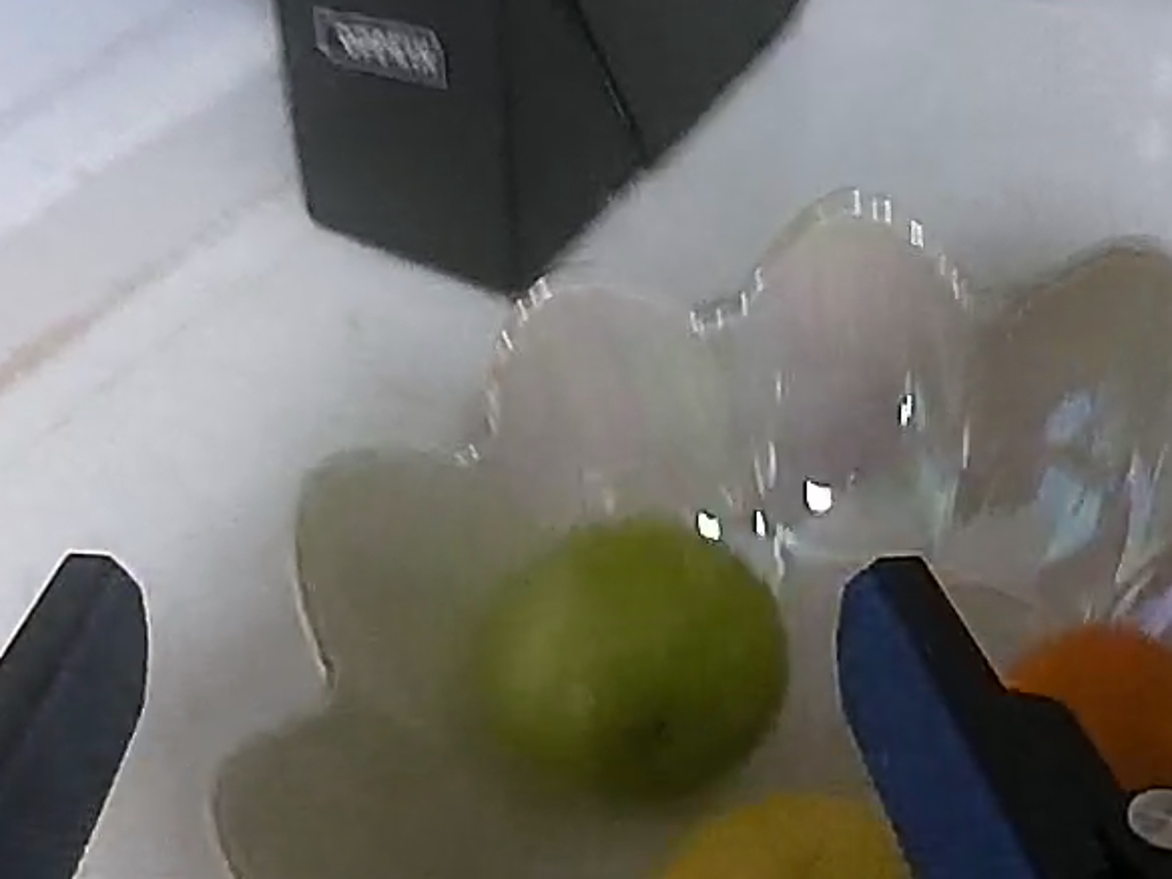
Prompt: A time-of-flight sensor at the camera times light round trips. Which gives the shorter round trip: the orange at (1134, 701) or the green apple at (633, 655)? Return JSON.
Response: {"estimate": "the orange"}

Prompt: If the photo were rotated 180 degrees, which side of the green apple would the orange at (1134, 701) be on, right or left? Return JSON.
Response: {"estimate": "left"}

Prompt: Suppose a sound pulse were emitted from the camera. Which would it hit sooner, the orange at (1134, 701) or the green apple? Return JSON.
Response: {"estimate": "the orange"}

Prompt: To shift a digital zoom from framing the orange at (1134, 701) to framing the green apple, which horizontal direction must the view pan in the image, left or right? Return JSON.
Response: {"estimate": "left"}

